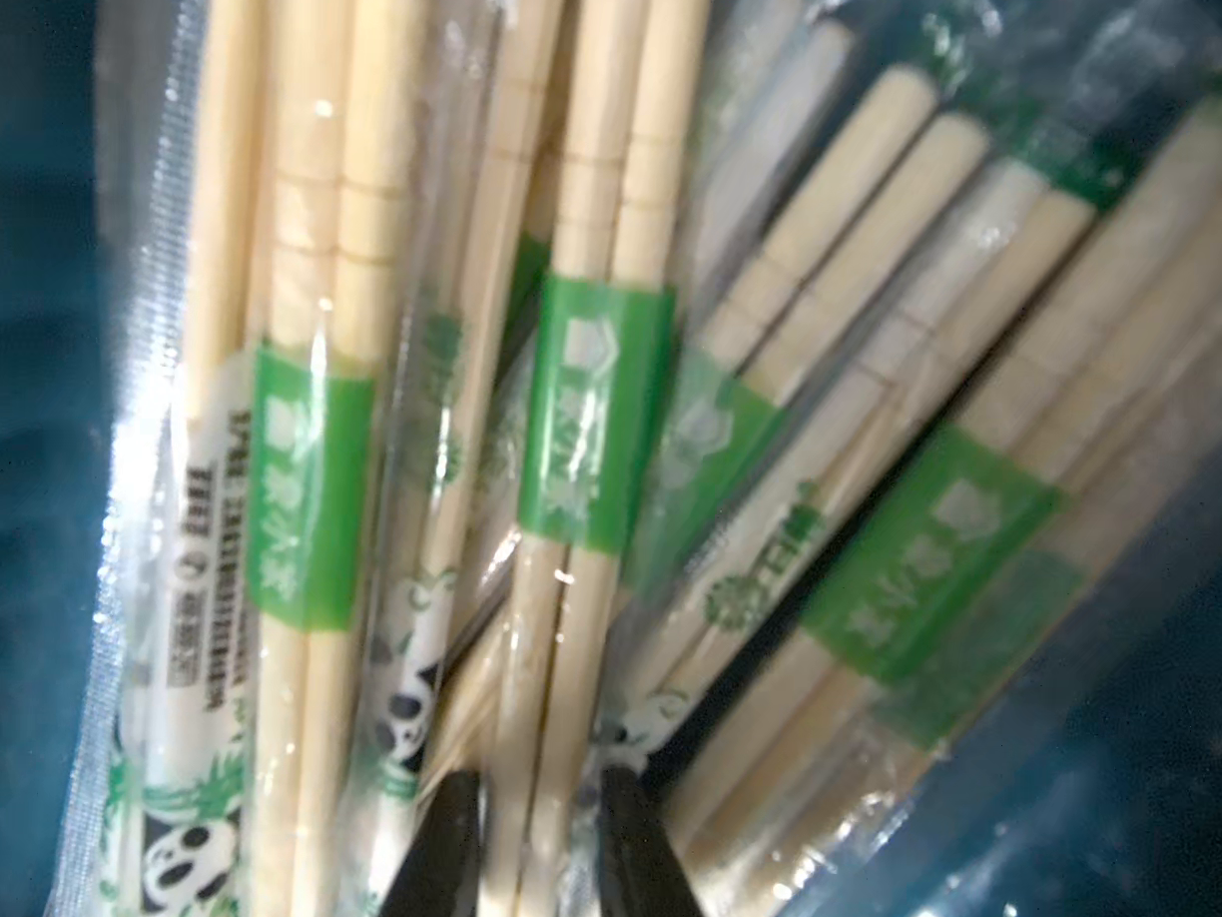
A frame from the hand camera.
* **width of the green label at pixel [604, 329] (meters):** 0.013
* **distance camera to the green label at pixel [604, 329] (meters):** 0.067
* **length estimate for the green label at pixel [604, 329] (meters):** 0.026
